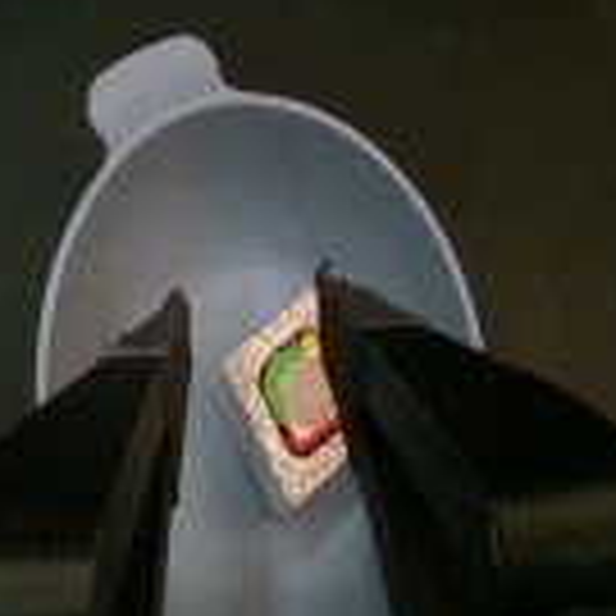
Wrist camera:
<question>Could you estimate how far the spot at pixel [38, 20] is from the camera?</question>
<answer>Approx. 26.0 cm.</answer>
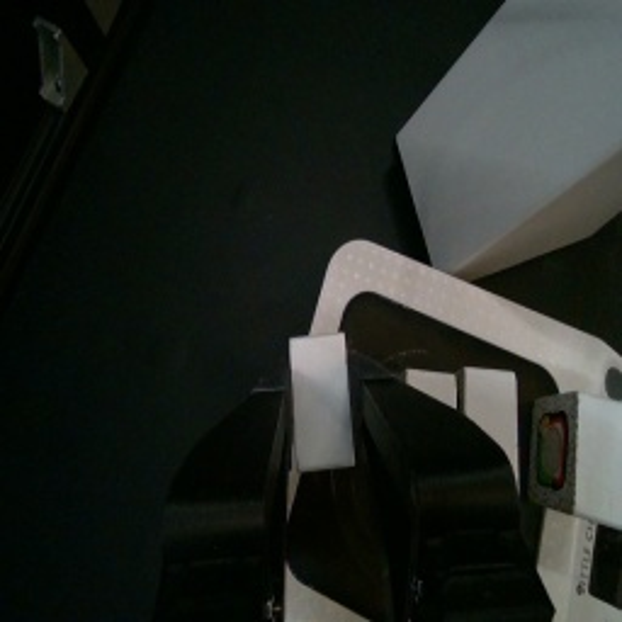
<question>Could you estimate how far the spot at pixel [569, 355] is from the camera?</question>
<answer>Approx. 19.9 cm.</answer>
